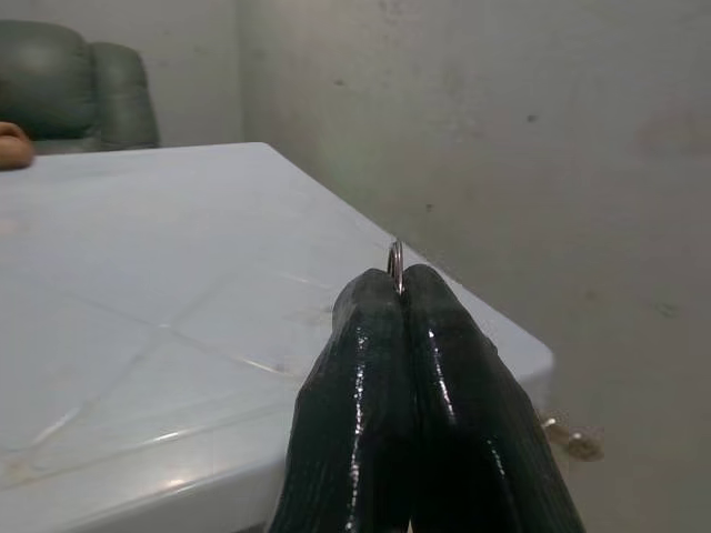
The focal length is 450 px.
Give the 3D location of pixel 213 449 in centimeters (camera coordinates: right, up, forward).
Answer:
(-7.0, -9.5, 22.4)

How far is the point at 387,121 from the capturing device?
875 mm

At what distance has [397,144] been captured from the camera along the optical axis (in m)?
0.857

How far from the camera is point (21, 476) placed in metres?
0.207

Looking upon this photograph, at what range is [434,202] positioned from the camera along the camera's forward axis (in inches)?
31.34

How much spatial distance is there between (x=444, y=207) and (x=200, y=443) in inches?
24.55

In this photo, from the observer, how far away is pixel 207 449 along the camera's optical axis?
224mm

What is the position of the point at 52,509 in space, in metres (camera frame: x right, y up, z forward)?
(-0.129, -0.108, 0.193)

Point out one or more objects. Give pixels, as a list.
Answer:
- key ring (396, 264)

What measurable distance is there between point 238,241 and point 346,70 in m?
0.664

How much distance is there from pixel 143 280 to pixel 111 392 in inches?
5.51

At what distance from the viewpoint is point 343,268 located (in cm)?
40.8

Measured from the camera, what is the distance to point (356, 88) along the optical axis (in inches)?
37.74

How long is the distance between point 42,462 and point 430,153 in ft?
2.283

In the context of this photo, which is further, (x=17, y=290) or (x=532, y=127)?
(x=532, y=127)

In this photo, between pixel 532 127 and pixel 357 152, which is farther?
pixel 357 152

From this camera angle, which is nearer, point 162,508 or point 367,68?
point 162,508

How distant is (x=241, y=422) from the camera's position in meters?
0.240
